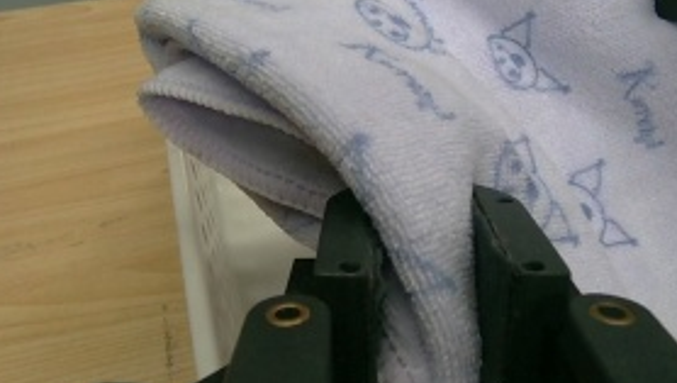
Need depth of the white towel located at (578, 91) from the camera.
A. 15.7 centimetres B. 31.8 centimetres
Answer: A
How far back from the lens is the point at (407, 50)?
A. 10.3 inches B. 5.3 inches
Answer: B
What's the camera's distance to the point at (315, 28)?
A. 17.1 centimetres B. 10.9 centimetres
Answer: B
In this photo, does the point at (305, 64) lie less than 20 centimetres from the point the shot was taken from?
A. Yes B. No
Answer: A
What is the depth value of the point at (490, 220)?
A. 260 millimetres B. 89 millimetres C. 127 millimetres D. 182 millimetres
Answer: B
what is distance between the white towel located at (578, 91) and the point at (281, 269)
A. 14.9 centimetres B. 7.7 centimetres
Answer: A
